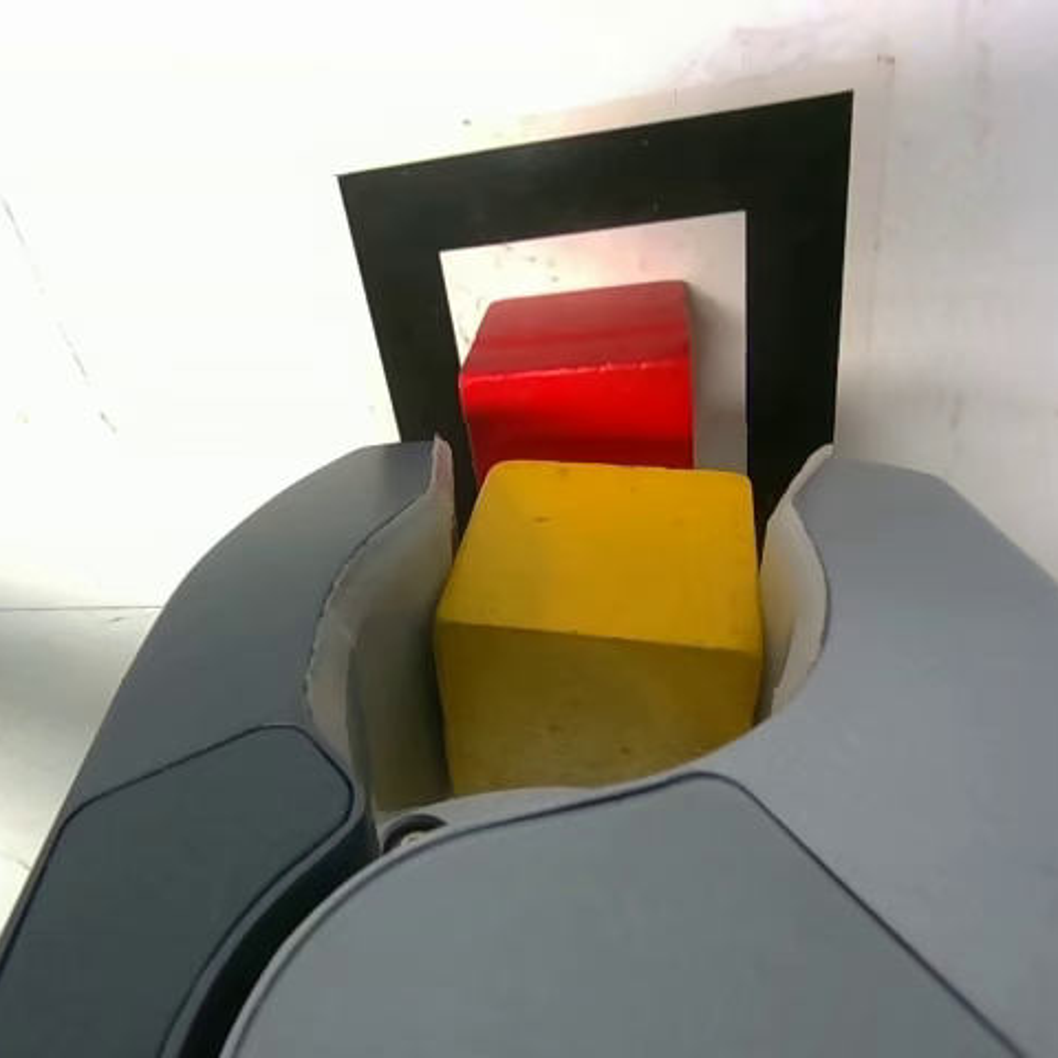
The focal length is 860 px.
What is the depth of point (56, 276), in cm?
20.0
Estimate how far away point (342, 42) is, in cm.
16.1
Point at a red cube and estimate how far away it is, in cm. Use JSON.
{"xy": [578, 375], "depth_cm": 14.9}
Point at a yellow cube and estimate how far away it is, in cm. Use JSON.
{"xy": [598, 622], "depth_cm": 10.7}
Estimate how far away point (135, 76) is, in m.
0.172
